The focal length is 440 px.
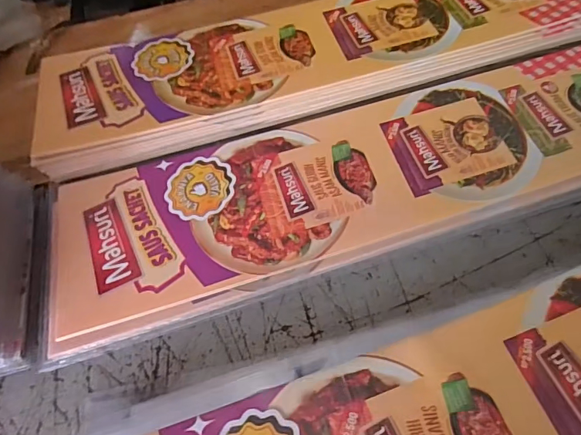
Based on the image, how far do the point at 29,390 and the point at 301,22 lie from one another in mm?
355

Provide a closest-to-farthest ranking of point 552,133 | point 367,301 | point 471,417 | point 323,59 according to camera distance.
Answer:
point 471,417 → point 367,301 → point 552,133 → point 323,59

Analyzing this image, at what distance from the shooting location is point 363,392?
0.808ft

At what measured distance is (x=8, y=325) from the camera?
310 millimetres

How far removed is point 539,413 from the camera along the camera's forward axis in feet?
0.715

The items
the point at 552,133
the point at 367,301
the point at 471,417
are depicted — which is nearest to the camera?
the point at 471,417

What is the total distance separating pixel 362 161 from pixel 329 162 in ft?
0.087

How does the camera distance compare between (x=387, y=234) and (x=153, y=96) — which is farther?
(x=153, y=96)

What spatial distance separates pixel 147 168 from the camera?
0.368 m

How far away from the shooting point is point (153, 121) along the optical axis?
1.202 feet

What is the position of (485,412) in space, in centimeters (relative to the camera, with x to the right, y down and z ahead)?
(10.6, 10.5, 22.6)

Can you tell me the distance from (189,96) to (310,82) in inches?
3.96

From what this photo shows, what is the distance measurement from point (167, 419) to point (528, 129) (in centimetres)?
32.8

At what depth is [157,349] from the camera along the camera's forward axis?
304 mm

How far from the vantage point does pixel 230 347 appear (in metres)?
0.295

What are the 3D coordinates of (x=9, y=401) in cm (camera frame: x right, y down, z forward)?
(-17.2, 11.4, 30.5)

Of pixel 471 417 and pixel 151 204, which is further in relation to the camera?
pixel 151 204

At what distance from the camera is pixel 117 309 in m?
0.311

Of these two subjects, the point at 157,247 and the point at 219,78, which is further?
the point at 219,78

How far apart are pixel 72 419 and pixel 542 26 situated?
45.9 cm

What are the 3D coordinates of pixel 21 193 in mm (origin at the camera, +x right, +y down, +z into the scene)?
(-196, -19, 359)

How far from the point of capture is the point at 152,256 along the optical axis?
0.329m

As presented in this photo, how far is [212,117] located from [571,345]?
0.298 metres
